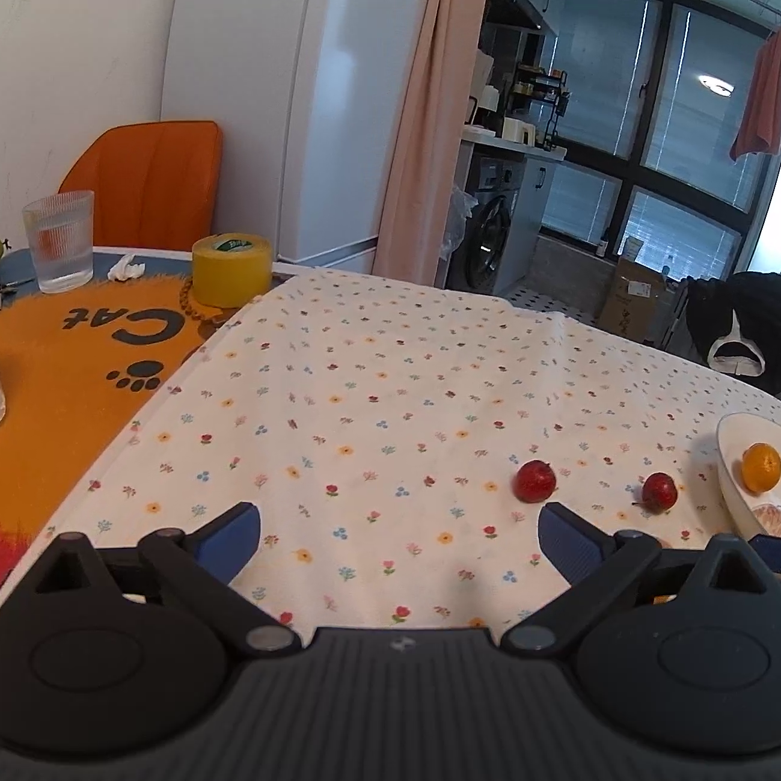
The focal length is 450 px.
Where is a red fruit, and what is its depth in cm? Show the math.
Location: (534, 483)
Endpoints: (525, 502), (545, 462)
Apparent size = sqrt((545 - 525)^2 + (502 - 462)^2) = 45 px
Actual size ≈ 2.6 cm
Distance = focal length * actual size / apparent size = 450 * 2.6 / 45 = 26.0 cm
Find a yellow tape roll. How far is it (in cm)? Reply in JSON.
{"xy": [230, 264], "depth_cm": 37.0}
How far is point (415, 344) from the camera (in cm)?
38.5
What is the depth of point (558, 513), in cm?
13.0
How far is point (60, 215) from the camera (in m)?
0.338
